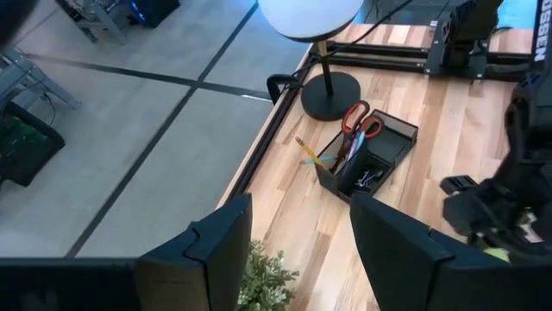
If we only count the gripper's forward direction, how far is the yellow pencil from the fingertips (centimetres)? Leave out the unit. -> 38.1
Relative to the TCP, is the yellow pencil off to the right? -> yes
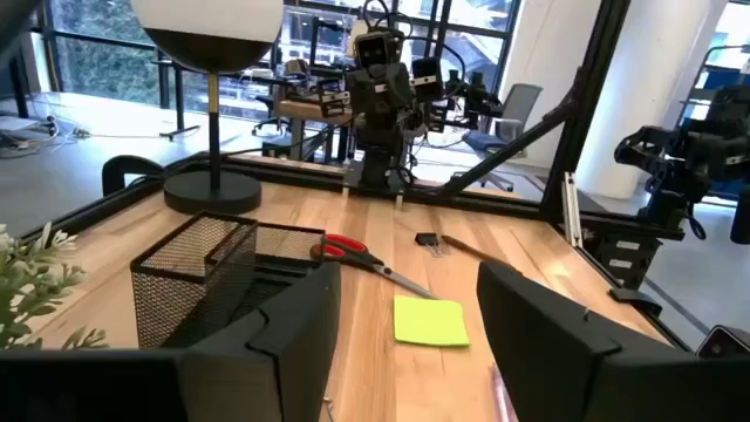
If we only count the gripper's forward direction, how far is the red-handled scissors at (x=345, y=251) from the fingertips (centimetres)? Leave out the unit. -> 38.0
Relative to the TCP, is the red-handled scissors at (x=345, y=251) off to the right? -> no
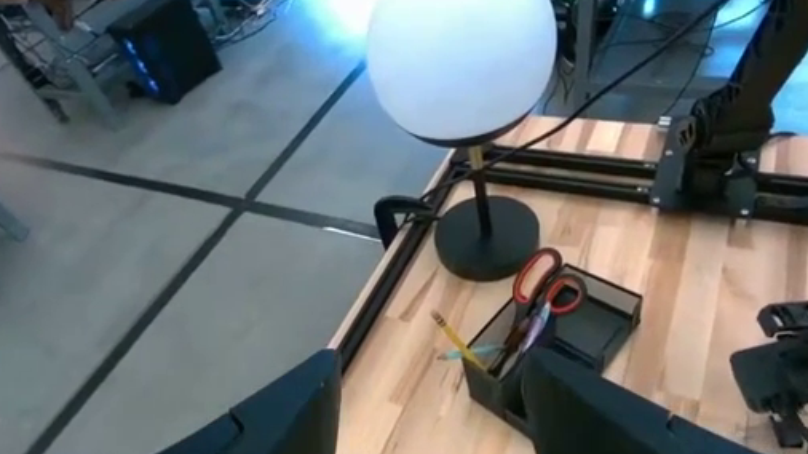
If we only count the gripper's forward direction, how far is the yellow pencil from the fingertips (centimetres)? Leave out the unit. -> 38.7
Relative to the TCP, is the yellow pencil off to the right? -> yes
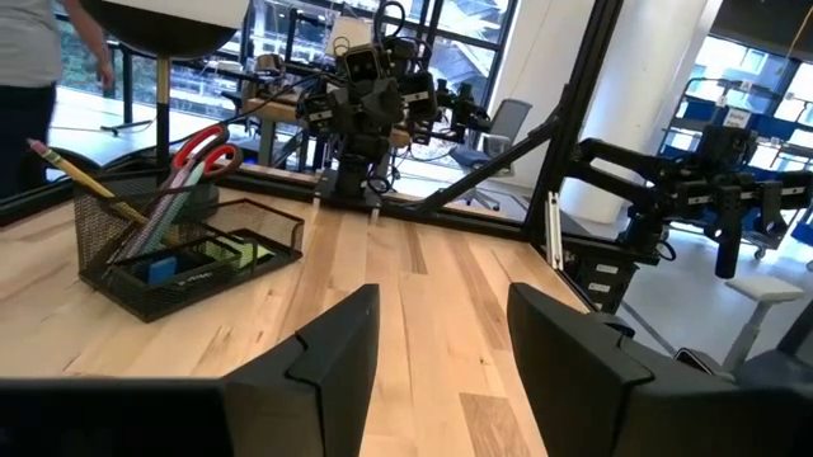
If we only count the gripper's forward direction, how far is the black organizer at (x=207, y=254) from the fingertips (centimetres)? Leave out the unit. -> 30.5
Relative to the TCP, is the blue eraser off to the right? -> no
